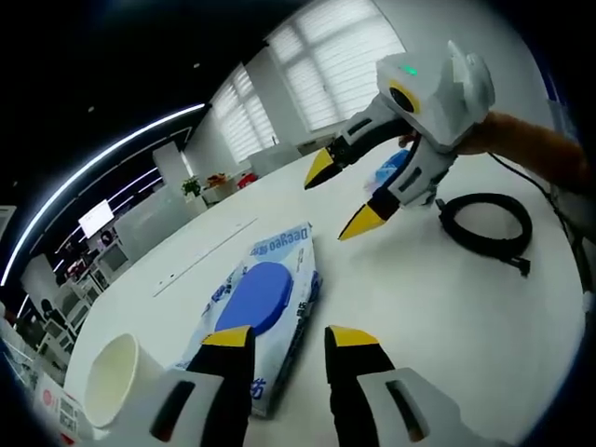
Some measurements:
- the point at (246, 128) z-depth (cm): 332.9
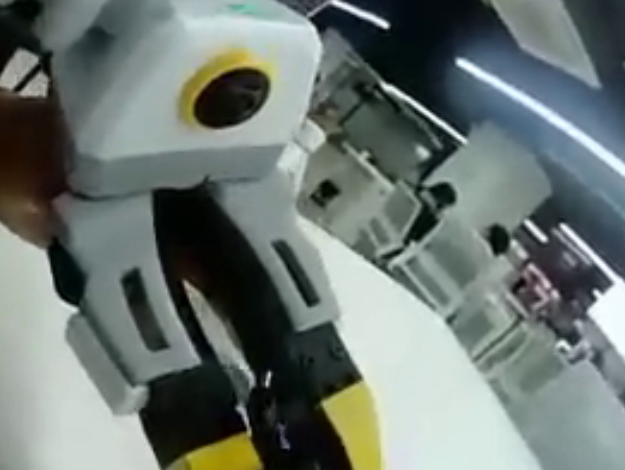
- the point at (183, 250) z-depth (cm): 18.7
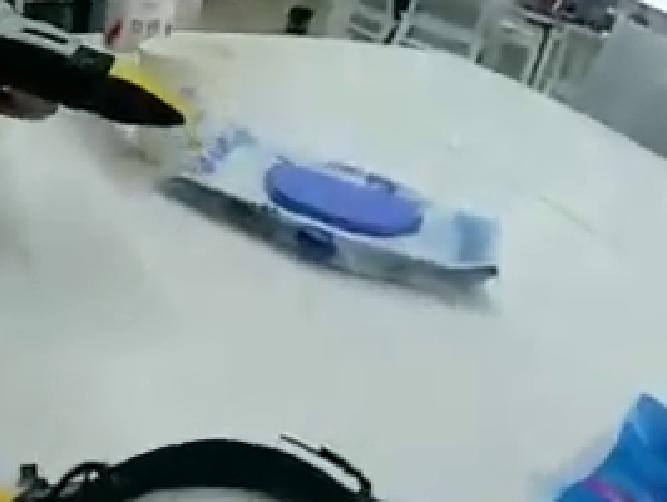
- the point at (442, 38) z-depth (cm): 299.3
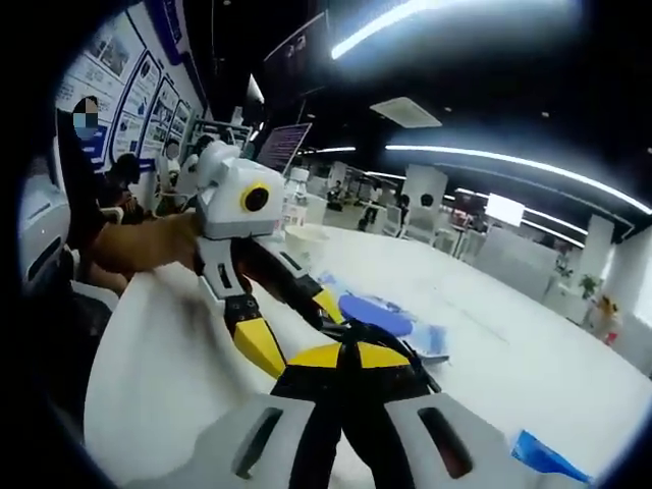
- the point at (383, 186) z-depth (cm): 517.3
